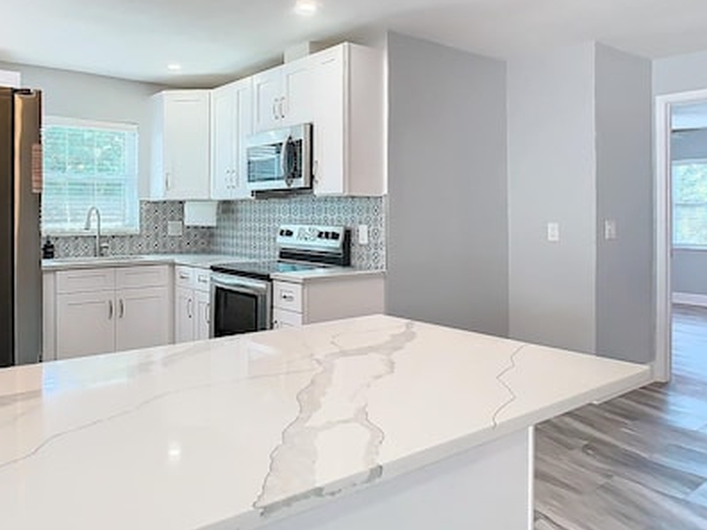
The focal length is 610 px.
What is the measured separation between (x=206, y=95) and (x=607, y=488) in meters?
3.84

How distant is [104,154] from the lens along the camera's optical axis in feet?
16.3

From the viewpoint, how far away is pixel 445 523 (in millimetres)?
1267

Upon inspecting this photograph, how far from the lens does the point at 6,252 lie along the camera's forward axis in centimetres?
236

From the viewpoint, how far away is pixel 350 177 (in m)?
3.56

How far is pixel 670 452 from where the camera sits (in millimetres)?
3311

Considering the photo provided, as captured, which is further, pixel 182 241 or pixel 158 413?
pixel 182 241

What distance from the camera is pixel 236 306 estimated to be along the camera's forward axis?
384cm

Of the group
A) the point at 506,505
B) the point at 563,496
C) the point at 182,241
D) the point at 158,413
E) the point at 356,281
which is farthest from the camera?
the point at 182,241

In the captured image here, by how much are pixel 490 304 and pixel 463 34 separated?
1870 mm

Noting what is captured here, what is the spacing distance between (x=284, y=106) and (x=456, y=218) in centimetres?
138

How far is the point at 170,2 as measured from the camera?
3.08 m

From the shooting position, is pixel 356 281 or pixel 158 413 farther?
pixel 356 281

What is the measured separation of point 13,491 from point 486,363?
103 centimetres

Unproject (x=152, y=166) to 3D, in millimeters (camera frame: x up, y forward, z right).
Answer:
(841, 5064, -1715)

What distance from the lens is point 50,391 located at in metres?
1.17

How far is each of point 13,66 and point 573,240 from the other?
13.9 ft

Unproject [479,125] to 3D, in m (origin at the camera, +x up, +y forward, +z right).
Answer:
(0.99, 4.29, 0.88)

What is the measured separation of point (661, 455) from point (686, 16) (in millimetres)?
2413

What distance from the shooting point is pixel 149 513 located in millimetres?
736

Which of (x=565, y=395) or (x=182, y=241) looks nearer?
(x=565, y=395)

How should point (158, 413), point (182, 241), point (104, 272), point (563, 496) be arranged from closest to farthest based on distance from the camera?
point (158, 413)
point (563, 496)
point (104, 272)
point (182, 241)

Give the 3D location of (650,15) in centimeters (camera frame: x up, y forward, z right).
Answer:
(142, 343, 168)
